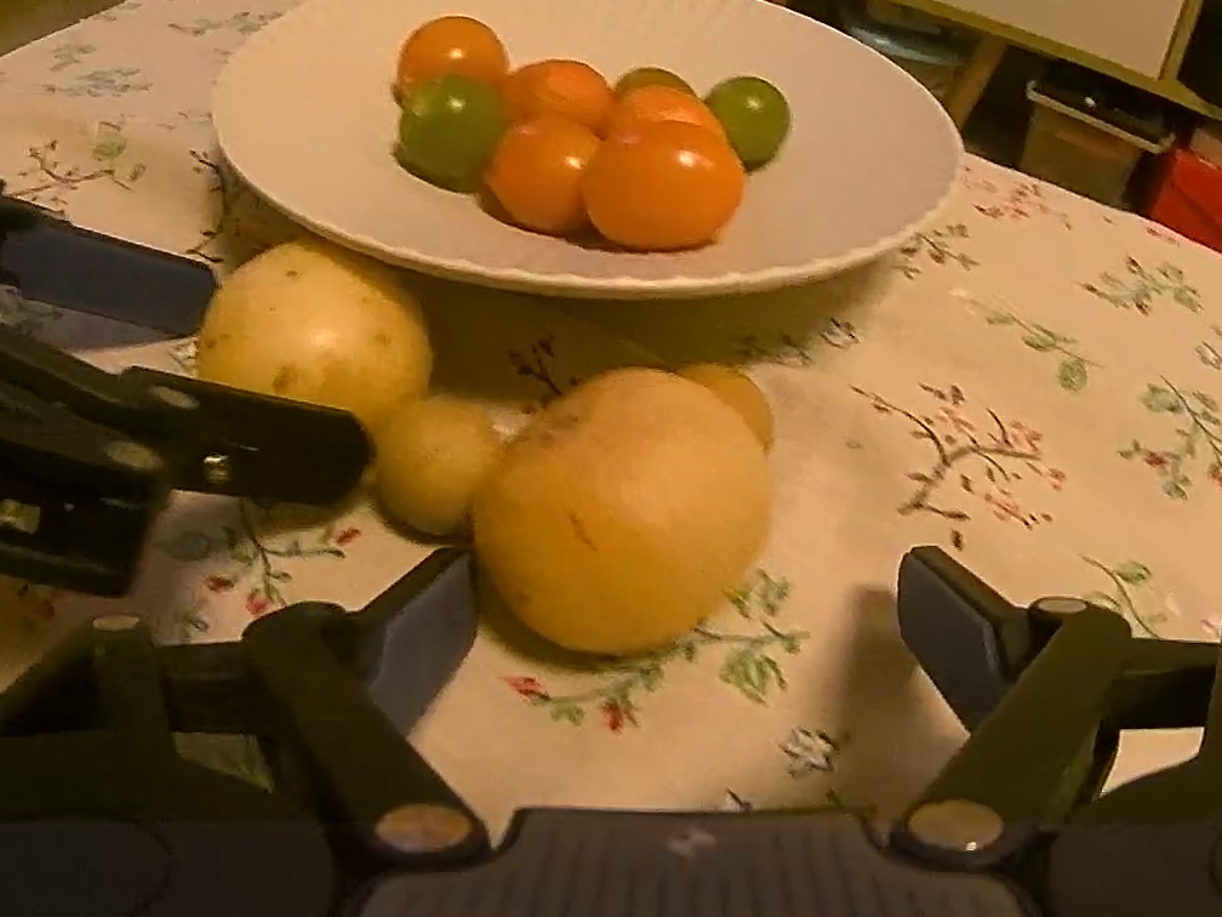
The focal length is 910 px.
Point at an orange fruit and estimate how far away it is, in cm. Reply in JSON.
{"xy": [664, 186], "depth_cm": 20.6}
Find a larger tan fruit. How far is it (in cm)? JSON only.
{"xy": [623, 514], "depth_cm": 13.5}
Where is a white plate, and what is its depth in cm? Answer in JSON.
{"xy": [307, 114], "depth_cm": 23.3}
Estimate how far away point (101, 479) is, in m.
0.096
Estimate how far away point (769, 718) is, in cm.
14.2
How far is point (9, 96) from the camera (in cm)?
27.6
